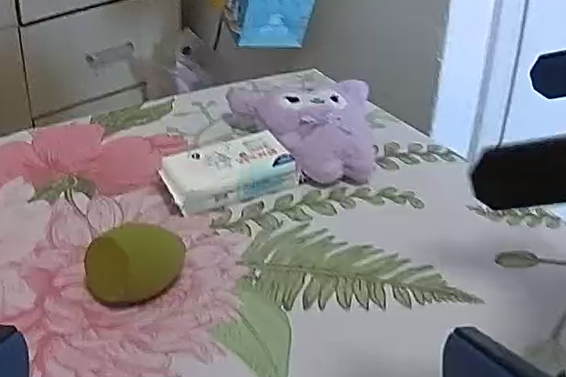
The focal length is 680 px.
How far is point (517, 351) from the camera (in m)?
0.314
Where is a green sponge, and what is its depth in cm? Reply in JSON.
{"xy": [131, 264], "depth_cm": 33.4}
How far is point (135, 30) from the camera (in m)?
1.309
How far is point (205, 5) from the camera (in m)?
1.268
